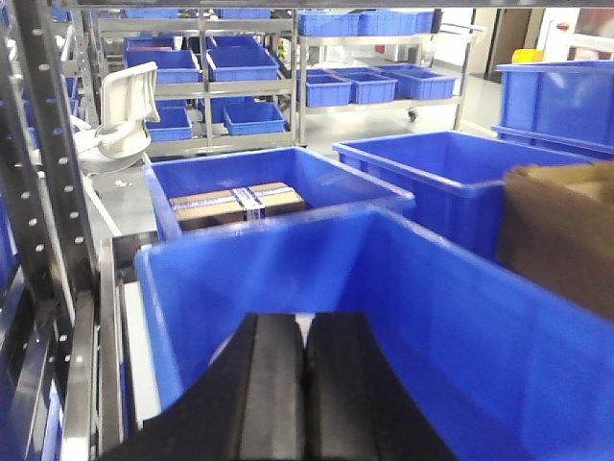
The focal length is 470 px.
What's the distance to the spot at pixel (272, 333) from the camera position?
roughly 97 mm
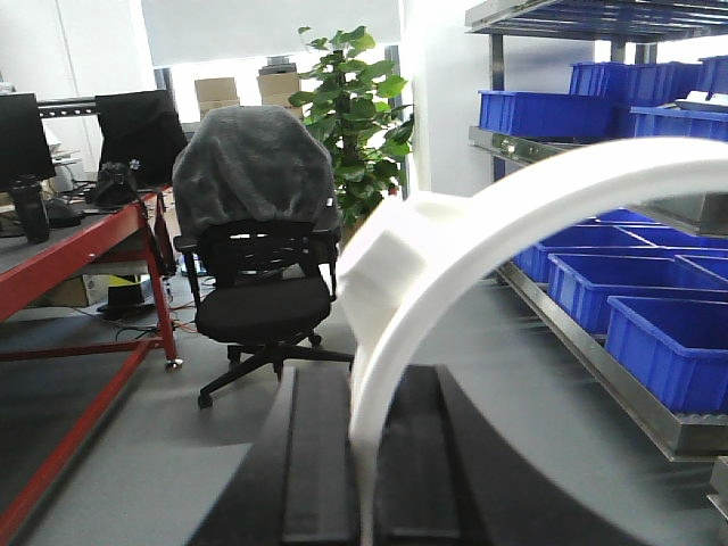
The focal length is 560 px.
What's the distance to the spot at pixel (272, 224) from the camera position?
roughly 2324 mm
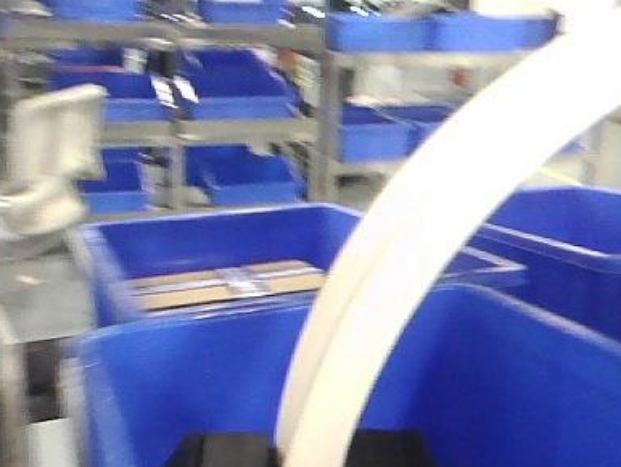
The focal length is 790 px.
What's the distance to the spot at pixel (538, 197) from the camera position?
roughly 1224 mm
